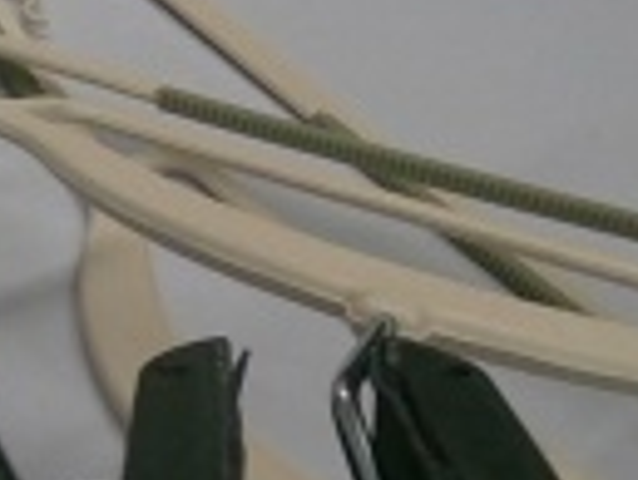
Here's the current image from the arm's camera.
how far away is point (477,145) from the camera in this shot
31.8 centimetres or so.
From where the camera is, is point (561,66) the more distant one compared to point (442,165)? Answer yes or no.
Yes
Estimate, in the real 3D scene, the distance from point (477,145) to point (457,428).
That's roughly 23.2 centimetres.
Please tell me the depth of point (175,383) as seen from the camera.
About 9.5 centimetres.
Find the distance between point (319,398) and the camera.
Maybe 21.3 centimetres.
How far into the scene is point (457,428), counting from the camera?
9.2 centimetres from the camera.
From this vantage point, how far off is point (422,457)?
The depth is 9.0 centimetres.
